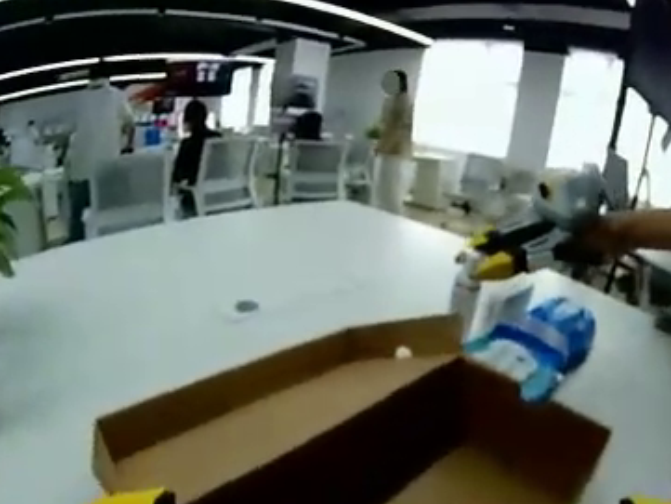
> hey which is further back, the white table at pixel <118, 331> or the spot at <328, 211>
The spot at <328, 211>, it's more distant.
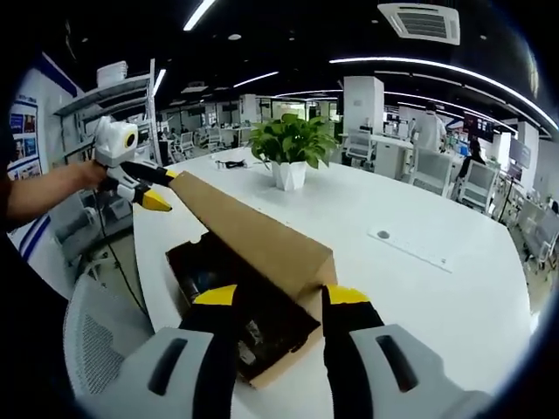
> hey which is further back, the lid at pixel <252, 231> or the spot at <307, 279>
The lid at pixel <252, 231>, it's more distant.
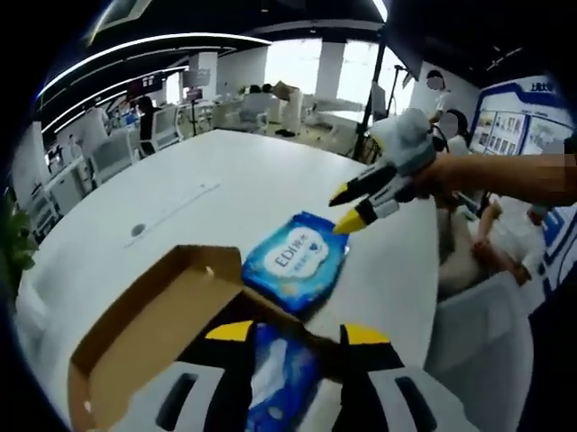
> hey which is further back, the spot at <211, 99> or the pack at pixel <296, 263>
The spot at <211, 99>, it's more distant.
